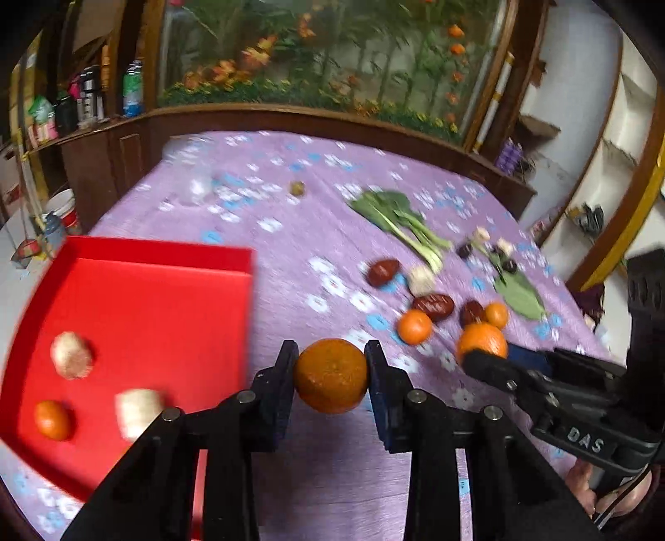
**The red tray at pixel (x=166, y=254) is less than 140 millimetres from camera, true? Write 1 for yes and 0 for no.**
0

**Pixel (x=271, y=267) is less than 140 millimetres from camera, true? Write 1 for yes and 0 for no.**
0

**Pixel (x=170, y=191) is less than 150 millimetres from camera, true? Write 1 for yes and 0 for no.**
0

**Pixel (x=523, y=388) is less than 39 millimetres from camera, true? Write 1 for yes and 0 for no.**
0

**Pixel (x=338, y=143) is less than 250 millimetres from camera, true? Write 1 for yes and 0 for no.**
0

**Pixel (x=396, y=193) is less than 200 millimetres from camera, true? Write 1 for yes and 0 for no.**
0

